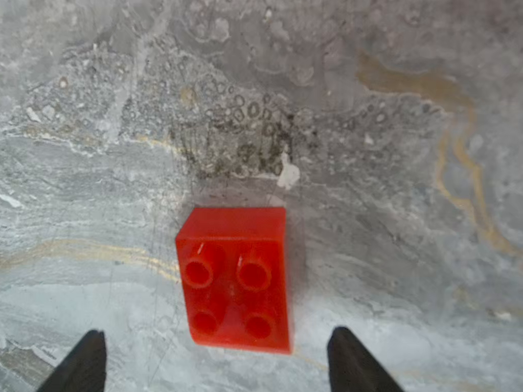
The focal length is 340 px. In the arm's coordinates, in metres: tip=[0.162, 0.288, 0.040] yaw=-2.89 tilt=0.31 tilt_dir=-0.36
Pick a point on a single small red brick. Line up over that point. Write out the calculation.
Single small red brick: at (234, 282)
Going straight down, the gripper lands at: (233, 316)
Gap right in the picture ≈ 0.000 m
Gap up in the picture ≈ 0.011 m
Picture right, in the arm's axes = (cos(yaw), sin(yaw)) = (cos(-2.89), sin(-2.89)) = (-0.969, -0.249)
Picture up, in the arm's axes = (-sin(yaw), cos(yaw)) = (0.249, -0.969)
Move = gap right × picture right + gap up × picture up = 0.000 × (-0.969, -0.249) + 0.011 × (0.249, -0.969) = (0.003, -0.011) m
Goal = tip + move = (0.162, 0.288) + (0.003, -0.011) = (0.165, 0.277) m
Length of the move = √(0.003² + (-0.011)²) = 0.011 m
Lined up before moving (within 0.02 m)? 0.011 < 0.02, so yes
